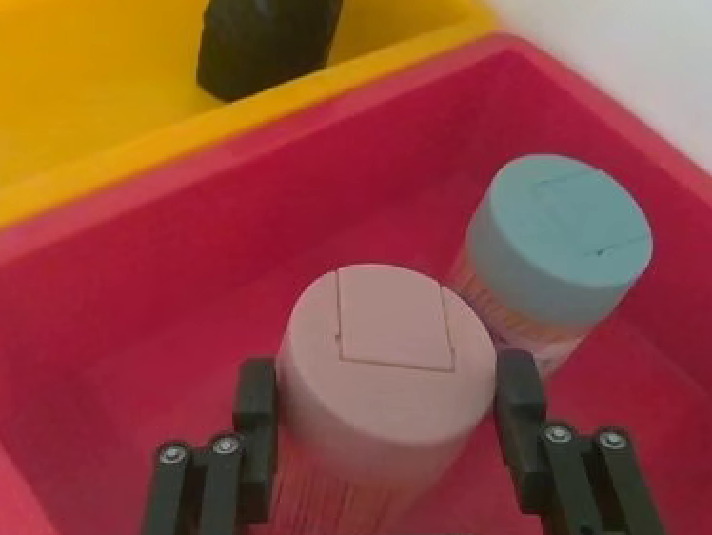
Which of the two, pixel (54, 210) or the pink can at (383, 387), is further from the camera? pixel (54, 210)
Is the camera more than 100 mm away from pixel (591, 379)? yes
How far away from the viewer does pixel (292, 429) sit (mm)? about 166 mm
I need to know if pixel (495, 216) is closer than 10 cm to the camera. no
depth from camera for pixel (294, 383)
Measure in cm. about 16.3 cm
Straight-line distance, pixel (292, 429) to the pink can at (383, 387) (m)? about 0.023 m
